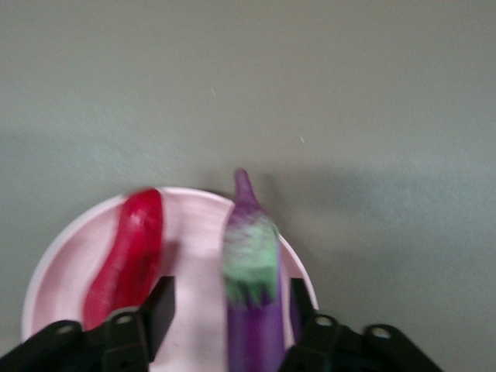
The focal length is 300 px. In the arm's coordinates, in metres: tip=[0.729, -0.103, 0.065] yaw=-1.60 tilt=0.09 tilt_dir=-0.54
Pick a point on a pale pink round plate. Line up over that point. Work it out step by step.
Pale pink round plate: at (194, 248)
Going straight down, the gripper lands at: (231, 302)
Error right in the picture ≈ -0.028 m
Error up in the picture ≈ 0.019 m
Picture right, in the arm's axes = (cos(yaw), sin(yaw)) = (cos(-1.60), sin(-1.60)) = (-0.029, -1.000)
Picture up, in the arm's axes = (-sin(yaw), cos(yaw)) = (1.000, -0.029)
Move = error right × picture right + error up × picture up = -0.028 × (-0.029, -1.000) + 0.019 × (1.000, -0.029) = (0.020, 0.027) m
Goal = tip + move = (0.729, -0.103) + (0.020, 0.027) = (0.749, -0.076) m
Distance to move = √(0.020² + 0.027²) = 0.034 m
Lined up before moving (within 0.02 m)? 0.034 ≥ 0.02, so no
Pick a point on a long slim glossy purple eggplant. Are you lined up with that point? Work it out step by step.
Long slim glossy purple eggplant: at (249, 287)
Going straight down, the gripper lands at: (231, 302)
Error right in the picture ≈ 0.010 m
Error up in the picture ≈ 0.016 m
Picture right, in the arm's axes = (cos(yaw), sin(yaw)) = (cos(-1.60), sin(-1.60)) = (-0.029, -1.000)
Picture up, in the arm's axes = (-sin(yaw), cos(yaw)) = (1.000, -0.029)
Move = error right × picture right + error up × picture up = 0.010 × (-0.029, -1.000) + 0.016 × (1.000, -0.029) = (0.016, -0.010) m
Goal = tip + move = (0.729, -0.103) + (0.016, -0.010) = (0.745, -0.113) m
Distance to move = √(0.016² + (-0.010)²) = 0.019 m
Lined up (within 0.02 m)? 0.019 < 0.02, so yes
